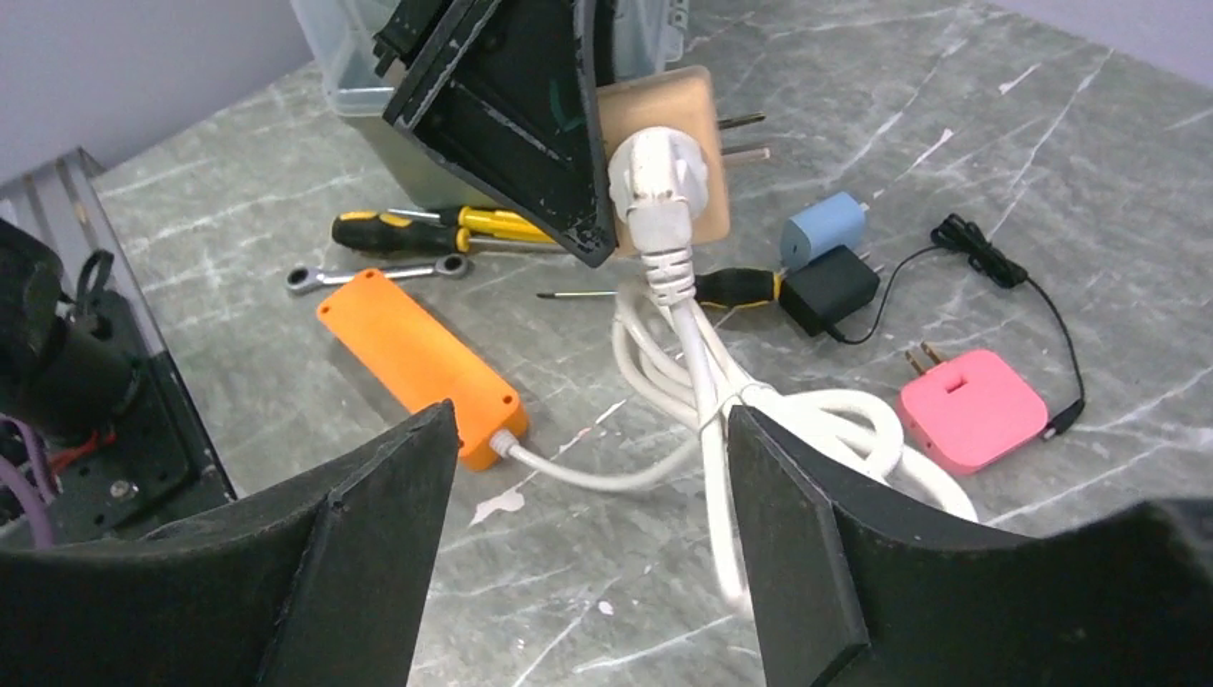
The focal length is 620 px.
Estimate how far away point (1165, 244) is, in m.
0.391
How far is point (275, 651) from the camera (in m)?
0.068
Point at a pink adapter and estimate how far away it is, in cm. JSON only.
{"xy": [970, 408], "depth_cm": 33.4}
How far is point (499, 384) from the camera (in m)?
0.363
